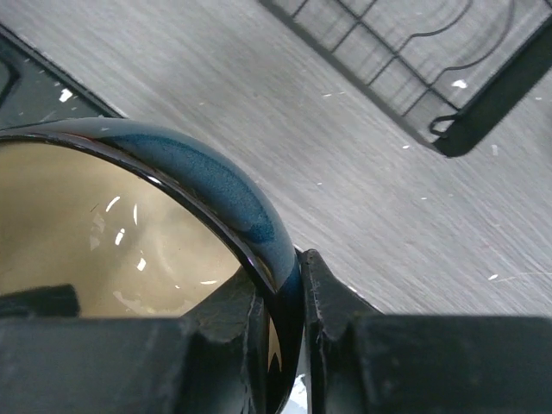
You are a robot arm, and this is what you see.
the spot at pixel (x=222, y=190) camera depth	3.9 in
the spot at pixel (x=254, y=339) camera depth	3.0 in
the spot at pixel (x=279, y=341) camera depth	4.0 in
